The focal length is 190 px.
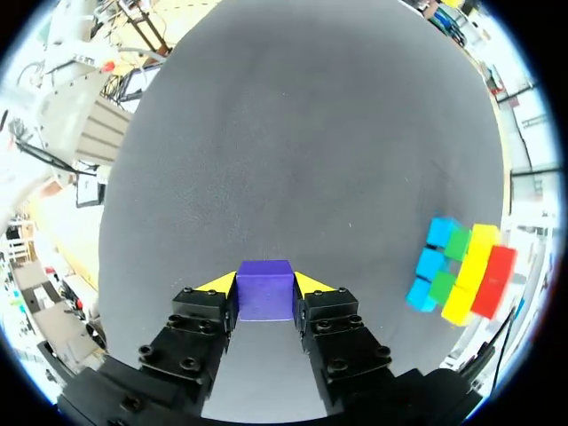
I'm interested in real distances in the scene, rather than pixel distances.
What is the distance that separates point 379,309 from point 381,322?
2.2 centimetres

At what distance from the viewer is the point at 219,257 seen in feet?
0.50

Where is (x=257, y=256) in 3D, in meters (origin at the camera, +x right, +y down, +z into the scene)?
(-0.013, 0.041, 0.153)

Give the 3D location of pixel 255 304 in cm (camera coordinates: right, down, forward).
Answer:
(-1.0, 5.7, 9.9)

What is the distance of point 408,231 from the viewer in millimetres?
150

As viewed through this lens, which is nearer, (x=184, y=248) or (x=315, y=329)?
(x=315, y=329)

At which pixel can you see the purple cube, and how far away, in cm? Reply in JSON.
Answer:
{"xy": [265, 287], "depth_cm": 9.8}

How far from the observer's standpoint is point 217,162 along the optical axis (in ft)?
0.50

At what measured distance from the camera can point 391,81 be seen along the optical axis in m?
0.15

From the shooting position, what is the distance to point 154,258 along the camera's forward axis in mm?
155

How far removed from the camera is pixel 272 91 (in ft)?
0.49

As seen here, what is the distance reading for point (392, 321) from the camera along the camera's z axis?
151 mm

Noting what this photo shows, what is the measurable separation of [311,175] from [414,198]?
111mm

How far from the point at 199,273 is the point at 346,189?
0.491ft

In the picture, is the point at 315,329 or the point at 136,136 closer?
the point at 315,329

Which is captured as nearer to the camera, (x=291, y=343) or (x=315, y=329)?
(x=315, y=329)

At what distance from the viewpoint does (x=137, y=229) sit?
154mm

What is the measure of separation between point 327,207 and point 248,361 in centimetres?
18.7
